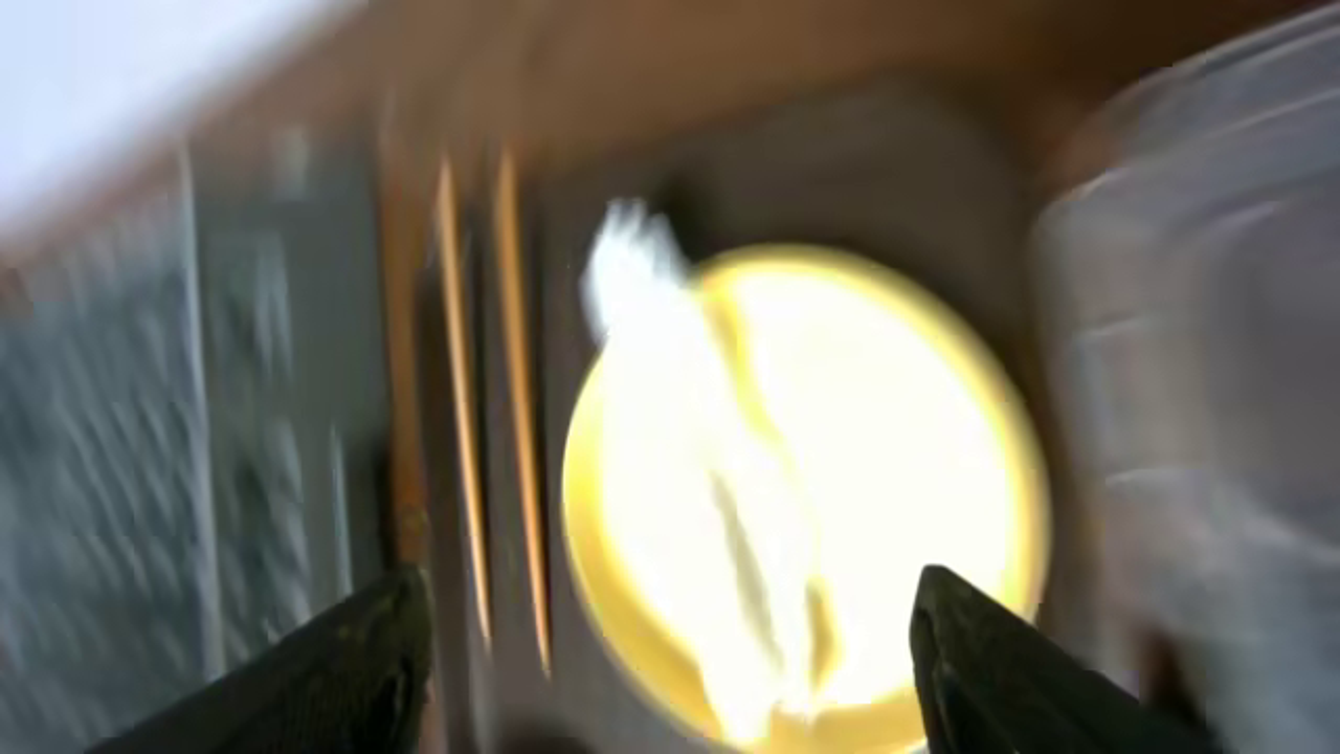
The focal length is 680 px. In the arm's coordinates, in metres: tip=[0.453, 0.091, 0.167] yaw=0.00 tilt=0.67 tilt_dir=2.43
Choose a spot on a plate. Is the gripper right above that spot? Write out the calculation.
Plate: at (901, 461)
Where the gripper would land: (912, 471)
Gap right in the image ≈ -0.004 m
Gap up in the image ≈ 0.003 m
Image right, in the arm's axes = (cos(yaw), sin(yaw)) = (cos(0.00), sin(0.00)) = (1.000, 0.000)
Image up, in the arm's axes = (-sin(yaw), cos(yaw)) = (0.000, 1.000)
Move = gap right × image right + gap up × image up = -0.004 × (1.000, 0.000) + 0.003 × (0.000, 1.000) = (-0.004, 0.003) m
New position = tip + move = (0.453, 0.091) + (-0.004, 0.003) = (0.449, 0.094) m
Distance to move = √((-0.004)² + 0.003²) = 0.005 m
Lined up (within 0.02 m)? 0.005 < 0.02, so yes
